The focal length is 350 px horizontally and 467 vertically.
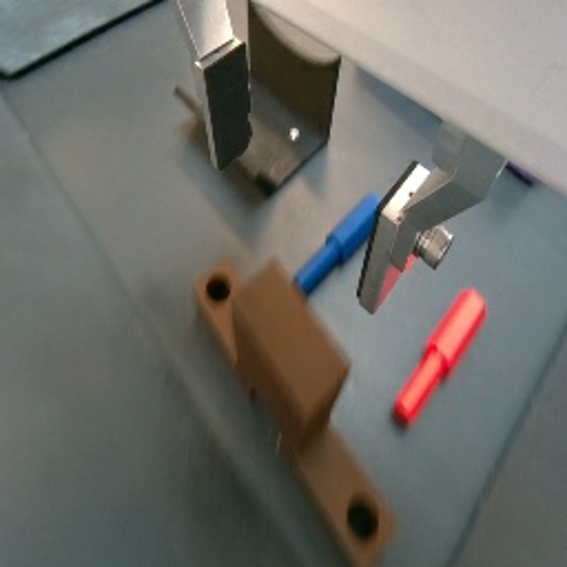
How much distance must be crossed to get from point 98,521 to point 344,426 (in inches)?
6.39

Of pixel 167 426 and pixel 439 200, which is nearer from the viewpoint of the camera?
pixel 439 200

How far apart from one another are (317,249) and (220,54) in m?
0.19

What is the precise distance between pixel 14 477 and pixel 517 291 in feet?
1.21

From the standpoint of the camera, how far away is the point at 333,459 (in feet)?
0.71

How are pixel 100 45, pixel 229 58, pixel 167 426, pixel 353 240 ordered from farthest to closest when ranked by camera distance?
pixel 100 45 → pixel 353 240 → pixel 167 426 → pixel 229 58

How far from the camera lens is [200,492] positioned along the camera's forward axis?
0.659 ft

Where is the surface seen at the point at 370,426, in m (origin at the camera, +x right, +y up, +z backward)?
(0.069, -0.079, -0.254)

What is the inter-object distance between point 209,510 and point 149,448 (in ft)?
0.14

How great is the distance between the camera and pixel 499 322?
29.0cm

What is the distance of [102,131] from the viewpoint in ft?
1.21

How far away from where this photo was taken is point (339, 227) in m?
0.30

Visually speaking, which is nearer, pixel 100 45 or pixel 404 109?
pixel 404 109

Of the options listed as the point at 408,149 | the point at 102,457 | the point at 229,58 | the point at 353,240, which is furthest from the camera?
the point at 408,149

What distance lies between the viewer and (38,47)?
1.323 ft

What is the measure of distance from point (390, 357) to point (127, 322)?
206mm

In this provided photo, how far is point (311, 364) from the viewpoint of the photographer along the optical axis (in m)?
0.17

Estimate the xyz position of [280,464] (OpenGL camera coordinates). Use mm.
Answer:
(2, -95, -242)

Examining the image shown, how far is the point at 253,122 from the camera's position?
366 mm

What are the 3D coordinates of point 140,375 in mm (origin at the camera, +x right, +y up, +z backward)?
(-93, -47, -234)

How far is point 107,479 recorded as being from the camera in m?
0.18

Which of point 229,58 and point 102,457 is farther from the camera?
point 102,457

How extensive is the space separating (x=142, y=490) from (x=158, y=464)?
1.6 centimetres
